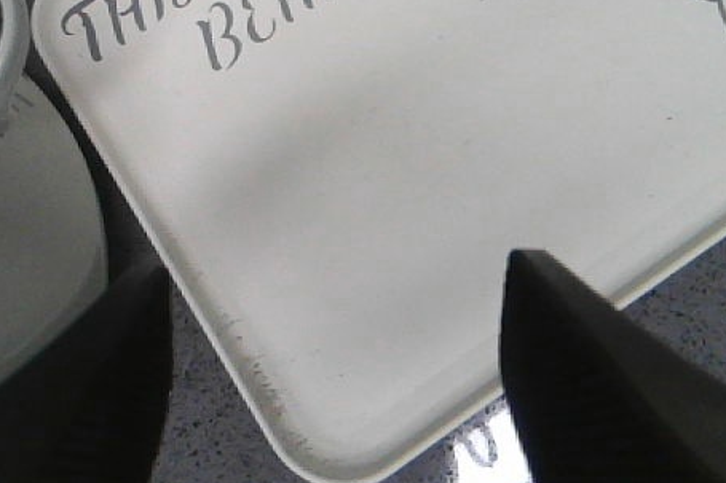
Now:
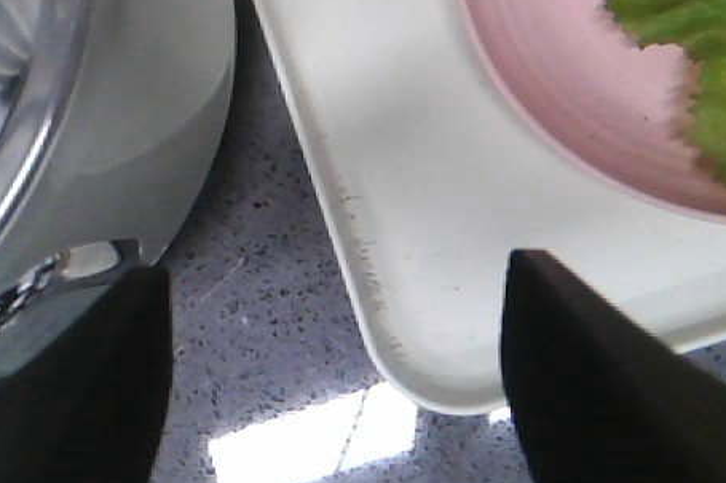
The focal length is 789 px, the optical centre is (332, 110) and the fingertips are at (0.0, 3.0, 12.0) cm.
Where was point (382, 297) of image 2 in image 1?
[281, 402]
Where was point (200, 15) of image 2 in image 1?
[58, 203]
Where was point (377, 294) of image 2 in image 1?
[276, 400]
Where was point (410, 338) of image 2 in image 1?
[313, 431]
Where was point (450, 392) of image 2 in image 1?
[358, 469]
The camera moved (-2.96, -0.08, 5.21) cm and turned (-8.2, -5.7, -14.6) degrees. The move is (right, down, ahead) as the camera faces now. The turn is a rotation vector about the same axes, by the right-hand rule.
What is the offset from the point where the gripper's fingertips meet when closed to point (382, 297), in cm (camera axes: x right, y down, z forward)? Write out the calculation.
In image 1: (281, 402)
Lens distortion: small
With the camera's turn undone = (281, 402) rotated by (8.2, 5.7, 14.6) degrees = (305, 268)
Parallax in x = 305 - 382 = -77 px
Pixels from centre = 305 - 332 = -27 px
Depth = (focal length × move right - pixels from centre × move ahead) / parallax = (789 × (-2.96) - (-27) × 5.21) / (-77) = (-2335.44 - (-140.67)) / (-77) = -2194.77 / (-77) = 28.5 cm
Right of the camera = (x - centre x) × depth / focal length = (382 - 332) × 28.5 / 789 = 1.8 cm
Down from the camera = (y - centre y) × depth / focal length = (297 - 110) × 28.5 / 789 = 6.8 cm
Offset = (right, down, depth) - fingertips = (1.8, 6.8, 28.5) - (0.0, 3.0, 12.0) = (1.8, 3.8, 16.5) cm
Would closing now pinch that exact spot? no
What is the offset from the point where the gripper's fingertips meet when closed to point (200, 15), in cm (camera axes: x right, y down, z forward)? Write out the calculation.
In image 1: (58, 203)
Lens distortion: small
With the camera's turn undone = (58, 203) rotated by (8.2, 5.7, 14.6) degrees = (143, 30)
Parallax in x = 143 - 200 = -57 px
Pixels from centre = 143 - 332 = -189 px
Depth = (focal length × move right - pixels from centre × move ahead) / parallax = (789 × (-2.96) - (-189) × 5.21) / (-57) = (-2335.44 - (-984.69)) / (-57) = -1350.75 / (-57) = 23.7 cm
Right of the camera = (x - centre x) × depth / focal length = (200 - 332) × 23.7 / 789 = -4.0 cm
Down from the camera = (y - centre y) × depth / focal length = (15 - 110) × 23.7 / 789 = -2.9 cm
Offset = (right, down, depth) - fingertips = (-4.0, -2.9, 23.7) - (0.0, 3.0, 12.0) = (-4.0, -5.9, 11.7) cm
Would closing now pinch that exact spot? no
